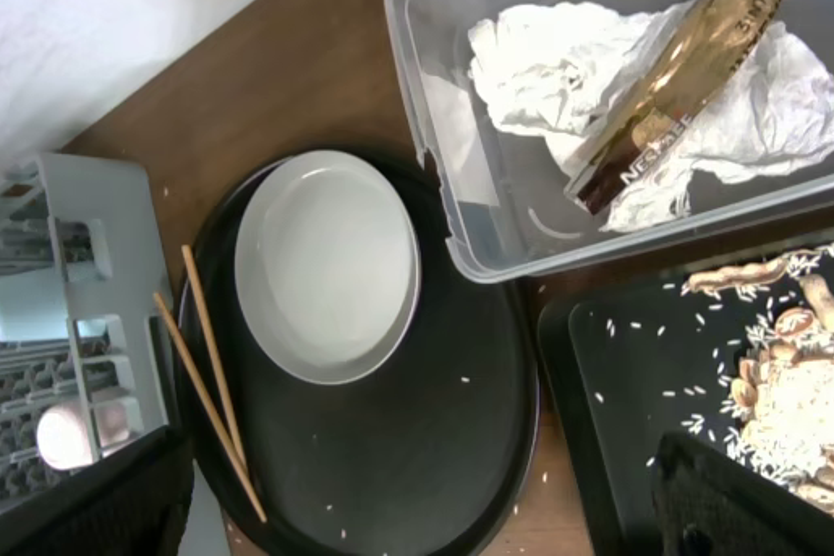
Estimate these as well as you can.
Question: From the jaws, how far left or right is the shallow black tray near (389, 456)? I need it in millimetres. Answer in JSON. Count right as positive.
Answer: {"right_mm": -26}

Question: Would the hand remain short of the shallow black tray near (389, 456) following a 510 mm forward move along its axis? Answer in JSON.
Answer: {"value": false}

